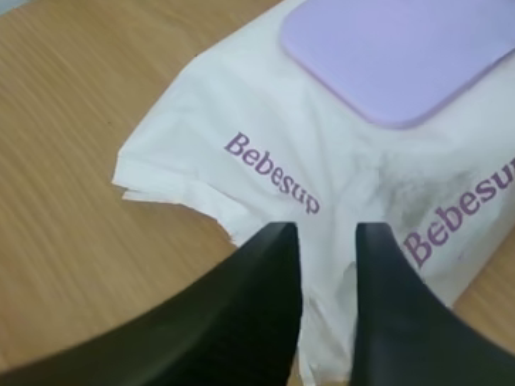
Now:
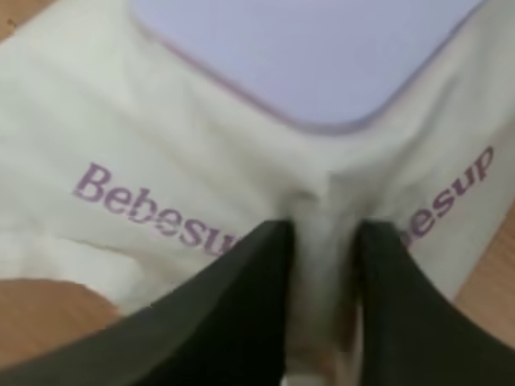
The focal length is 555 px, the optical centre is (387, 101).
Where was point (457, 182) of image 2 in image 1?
[496, 176]
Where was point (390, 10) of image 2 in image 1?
[454, 52]
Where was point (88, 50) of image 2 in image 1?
[254, 66]
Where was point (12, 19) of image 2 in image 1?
[196, 52]
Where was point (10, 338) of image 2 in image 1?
[174, 265]
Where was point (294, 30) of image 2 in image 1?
[386, 61]
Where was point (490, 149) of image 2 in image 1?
out of view
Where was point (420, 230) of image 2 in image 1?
[464, 212]
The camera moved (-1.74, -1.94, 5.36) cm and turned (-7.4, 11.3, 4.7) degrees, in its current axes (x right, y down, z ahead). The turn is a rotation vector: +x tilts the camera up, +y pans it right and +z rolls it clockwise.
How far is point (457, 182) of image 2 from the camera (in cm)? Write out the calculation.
Match in image 1: (496, 176)
Lens distortion: small
Without the rotation = (496, 176) rotated by (7.4, -11.3, -4.7) degrees = (387, 98)
Shift in y = 98 - 182 = -84 px
Pixels from centre = 98 - 101 = -3 px
Depth = (focal length * move down - pixels from centre * move ahead) / shift = (555 * (-1.94) - (-3) * 5.36) / (-84) = (-1076.7 - (-16.08)) / (-84) = -1060.62 / (-84) = 12.6 cm
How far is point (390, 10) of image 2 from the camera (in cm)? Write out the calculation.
Match in image 1: (454, 52)
Lens distortion: small
Without the rotation = (454, 52) rotated by (7.4, -11.3, -4.7) degrees = (337, -22)
Shift in x = 337 - 390 = -53 px
Pixels from centre = 337 - 387 = -50 px
Depth = (focal length * move right - pixels from centre * move ahead) / shift = (555 * (-1.74) - (-50) * 5.36) / (-53) = (-965.7 - (-268)) / (-53) = -697.7 / (-53) = 13.2 cm
